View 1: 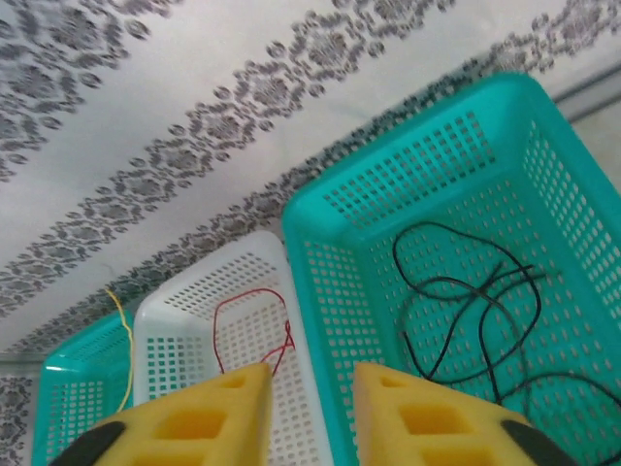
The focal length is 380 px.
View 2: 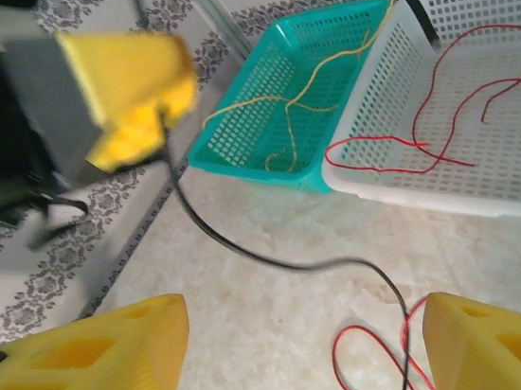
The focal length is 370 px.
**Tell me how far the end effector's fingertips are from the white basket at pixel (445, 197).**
11.5 inches

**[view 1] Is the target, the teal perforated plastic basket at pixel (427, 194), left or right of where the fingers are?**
right

